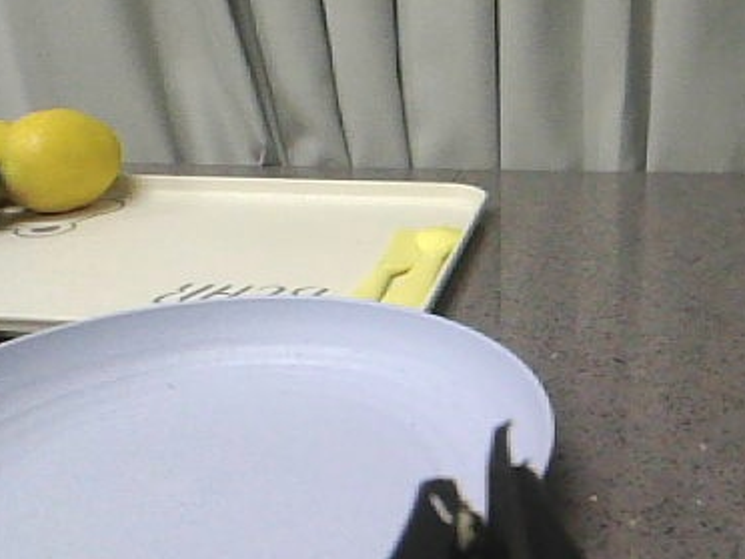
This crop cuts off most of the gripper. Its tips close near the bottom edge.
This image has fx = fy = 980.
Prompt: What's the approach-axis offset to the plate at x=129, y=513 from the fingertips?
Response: 17.2cm.

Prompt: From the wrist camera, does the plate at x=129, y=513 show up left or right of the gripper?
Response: Left.

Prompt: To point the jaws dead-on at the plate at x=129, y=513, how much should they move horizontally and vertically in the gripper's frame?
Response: Left 11.1cm / down 11.0cm.

